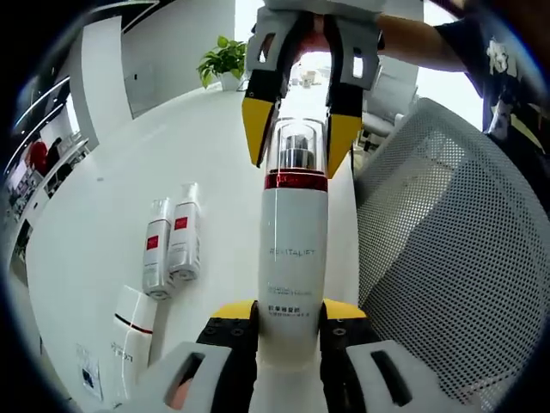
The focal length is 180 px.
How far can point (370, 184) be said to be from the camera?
23.6 cm

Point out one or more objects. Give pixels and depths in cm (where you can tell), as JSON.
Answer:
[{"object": "tall white bottle", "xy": [293, 249], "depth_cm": 9.1}, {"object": "potted plant", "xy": [226, 58]}, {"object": "white table", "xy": [94, 189]}, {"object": "white tube", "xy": [133, 331]}]

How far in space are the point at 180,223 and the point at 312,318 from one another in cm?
15.3

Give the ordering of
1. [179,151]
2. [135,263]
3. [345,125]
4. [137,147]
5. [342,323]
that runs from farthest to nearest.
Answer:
[137,147] → [179,151] → [135,263] → [345,125] → [342,323]

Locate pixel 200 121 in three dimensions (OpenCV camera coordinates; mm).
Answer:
(-252, -291, 455)

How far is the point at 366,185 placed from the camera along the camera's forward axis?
24.3cm

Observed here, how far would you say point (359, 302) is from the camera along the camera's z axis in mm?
156

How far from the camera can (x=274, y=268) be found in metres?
0.092

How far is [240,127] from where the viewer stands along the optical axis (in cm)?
39.7

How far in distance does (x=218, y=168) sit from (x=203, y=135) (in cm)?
17.5

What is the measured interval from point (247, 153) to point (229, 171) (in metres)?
0.060

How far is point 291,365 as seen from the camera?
8.8cm

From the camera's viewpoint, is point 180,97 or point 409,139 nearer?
point 409,139

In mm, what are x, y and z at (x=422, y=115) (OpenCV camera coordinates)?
(180, -132, 155)

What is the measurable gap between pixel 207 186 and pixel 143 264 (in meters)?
0.148

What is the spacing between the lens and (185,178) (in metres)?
0.262

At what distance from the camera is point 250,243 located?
7.38 inches

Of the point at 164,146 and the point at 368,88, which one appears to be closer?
the point at 368,88
